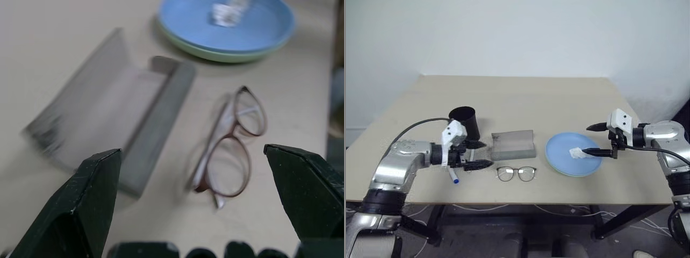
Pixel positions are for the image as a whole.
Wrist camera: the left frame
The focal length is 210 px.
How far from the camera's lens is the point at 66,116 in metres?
0.17

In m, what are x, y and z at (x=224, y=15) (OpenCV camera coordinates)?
(0.081, -0.179, 0.327)

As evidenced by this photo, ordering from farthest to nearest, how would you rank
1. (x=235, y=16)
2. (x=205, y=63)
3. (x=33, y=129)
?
(x=235, y=16) → (x=205, y=63) → (x=33, y=129)

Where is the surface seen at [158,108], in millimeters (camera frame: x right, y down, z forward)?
(-12, -20, 190)

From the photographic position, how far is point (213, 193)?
175 mm

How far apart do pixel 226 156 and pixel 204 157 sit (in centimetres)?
2.1

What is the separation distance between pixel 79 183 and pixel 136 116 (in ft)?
0.48

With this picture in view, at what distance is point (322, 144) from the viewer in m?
0.21

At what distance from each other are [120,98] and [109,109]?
0.66 inches

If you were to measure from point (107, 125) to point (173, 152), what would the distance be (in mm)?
68

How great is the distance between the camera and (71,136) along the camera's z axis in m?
0.18

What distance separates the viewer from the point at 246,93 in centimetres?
23.9

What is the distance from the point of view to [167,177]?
0.18 m

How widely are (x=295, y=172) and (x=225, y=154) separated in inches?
4.47

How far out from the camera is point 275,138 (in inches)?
8.29

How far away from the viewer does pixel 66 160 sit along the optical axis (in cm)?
17.8

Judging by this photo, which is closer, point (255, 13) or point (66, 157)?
point (66, 157)

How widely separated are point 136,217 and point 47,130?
0.09 m

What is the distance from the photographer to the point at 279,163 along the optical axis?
94 mm

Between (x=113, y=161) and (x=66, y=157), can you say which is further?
(x=66, y=157)

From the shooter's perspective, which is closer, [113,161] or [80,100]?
[113,161]

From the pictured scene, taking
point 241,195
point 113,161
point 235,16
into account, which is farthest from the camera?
point 235,16

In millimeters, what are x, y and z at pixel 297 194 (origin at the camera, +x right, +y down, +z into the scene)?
(48, 24, 79)
